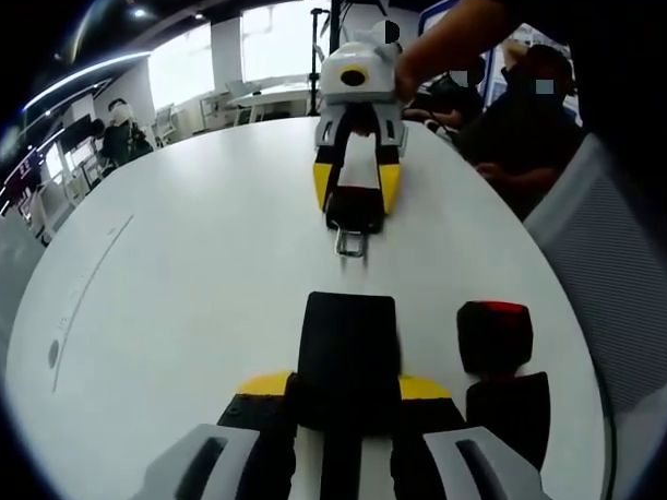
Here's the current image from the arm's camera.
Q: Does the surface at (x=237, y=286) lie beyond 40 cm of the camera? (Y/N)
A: N
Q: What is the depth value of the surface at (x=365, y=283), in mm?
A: about 169 mm
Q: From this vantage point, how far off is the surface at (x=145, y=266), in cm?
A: about 18.6 cm
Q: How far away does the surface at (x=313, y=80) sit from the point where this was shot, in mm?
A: about 1338 mm
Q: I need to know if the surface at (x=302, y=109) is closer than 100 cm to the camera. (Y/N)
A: N
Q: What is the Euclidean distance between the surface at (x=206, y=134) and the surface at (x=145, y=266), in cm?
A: about 54.1 cm
